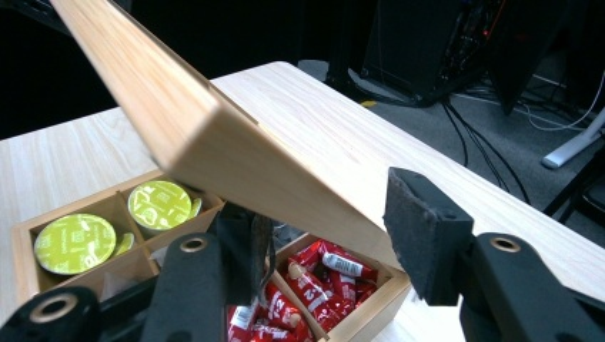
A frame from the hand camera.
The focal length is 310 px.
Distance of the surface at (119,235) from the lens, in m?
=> around 0.290 m
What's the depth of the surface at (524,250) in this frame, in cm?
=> around 6.4 cm
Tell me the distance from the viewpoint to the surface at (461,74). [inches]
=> around 71.6 in
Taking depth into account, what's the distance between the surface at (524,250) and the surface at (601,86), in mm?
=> around 2251 mm
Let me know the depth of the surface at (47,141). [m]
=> around 0.447 m
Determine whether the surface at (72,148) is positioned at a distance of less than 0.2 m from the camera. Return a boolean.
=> false
